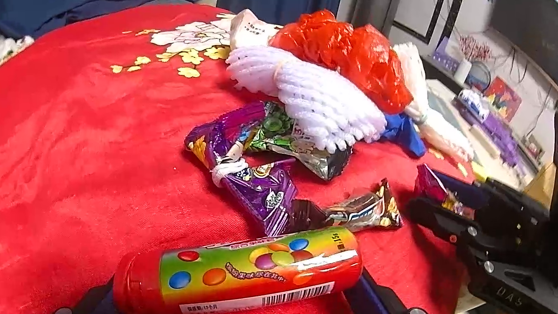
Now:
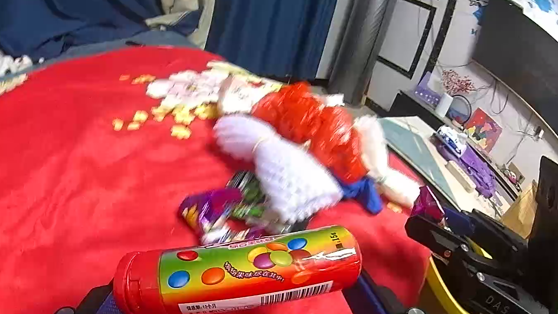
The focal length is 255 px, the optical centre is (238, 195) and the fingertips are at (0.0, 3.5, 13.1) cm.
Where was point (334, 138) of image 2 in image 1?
[372, 55]
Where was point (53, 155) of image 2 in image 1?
[42, 106]
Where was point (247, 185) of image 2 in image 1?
[269, 116]
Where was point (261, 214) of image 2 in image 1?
[289, 144]
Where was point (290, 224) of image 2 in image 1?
[330, 153]
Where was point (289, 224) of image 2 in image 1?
[329, 154]
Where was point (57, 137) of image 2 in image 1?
[48, 89]
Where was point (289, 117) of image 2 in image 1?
[313, 42]
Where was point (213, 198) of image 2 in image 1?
[227, 123]
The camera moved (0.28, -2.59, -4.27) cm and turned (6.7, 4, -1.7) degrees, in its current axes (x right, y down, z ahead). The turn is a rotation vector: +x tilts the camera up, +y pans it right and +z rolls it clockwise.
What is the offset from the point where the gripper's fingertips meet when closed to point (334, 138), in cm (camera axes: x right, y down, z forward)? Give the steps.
In image 1: (372, 55)
Lens distortion: too large to triangulate
Depth by eye ~ 19.4 cm
Right of the camera ~ 7.9 cm
Down from the camera ~ -4.6 cm
From the fingertips = (right, down, depth) - fingertips = (7.9, -4.6, 19.4) - (0.0, 3.5, 13.1) = (7.9, -8.1, 6.3) cm
Is that point where the fingertips would close? no
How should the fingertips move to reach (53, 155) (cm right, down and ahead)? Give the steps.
In image 1: (42, 106)
Lens distortion: too large to triangulate
Depth by eye ~ 20.8 cm
Right of the camera ~ -19.0 cm
Down from the camera ~ -4.1 cm
From the fingertips = (right, down, depth) - fingertips = (-19.0, -4.1, 20.8) - (0.0, 3.5, 13.1) = (-19.0, -7.6, 7.7) cm
Is that point where the fingertips would close? no
